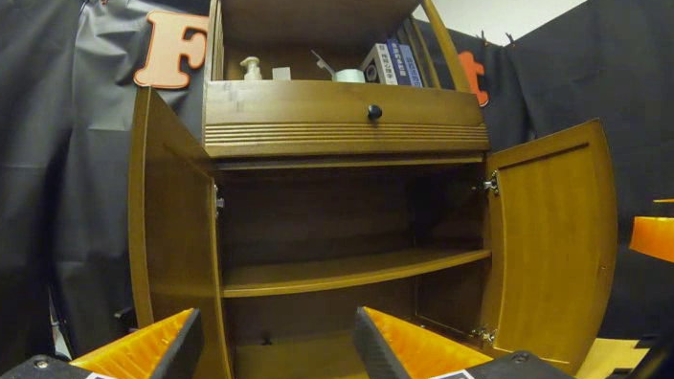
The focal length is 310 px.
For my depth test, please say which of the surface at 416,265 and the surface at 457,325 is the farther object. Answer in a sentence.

Between the surface at 416,265 and the surface at 457,325, the object deeper in the scene is the surface at 457,325.

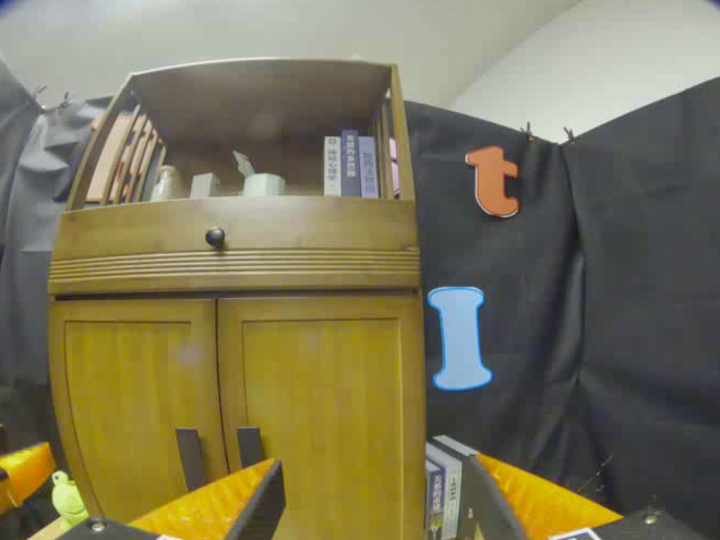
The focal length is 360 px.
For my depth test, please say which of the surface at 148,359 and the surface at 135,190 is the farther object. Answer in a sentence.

Between the surface at 148,359 and the surface at 135,190, the object deeper in the scene is the surface at 135,190.

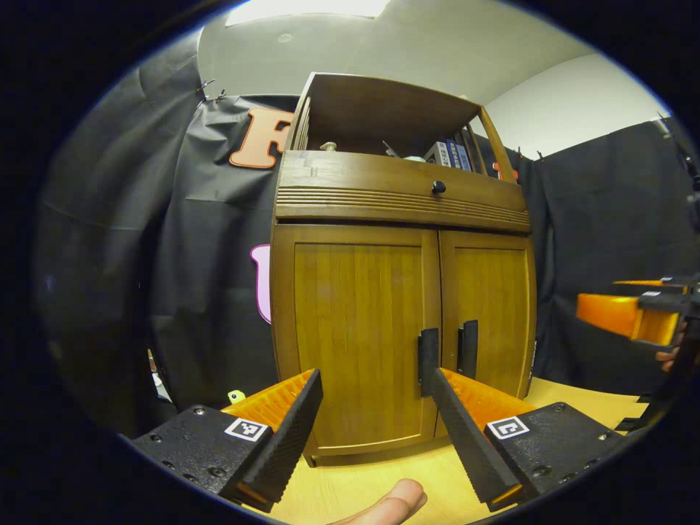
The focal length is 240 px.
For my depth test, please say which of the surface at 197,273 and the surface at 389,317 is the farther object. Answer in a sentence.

Between the surface at 197,273 and the surface at 389,317, the object deeper in the scene is the surface at 197,273.

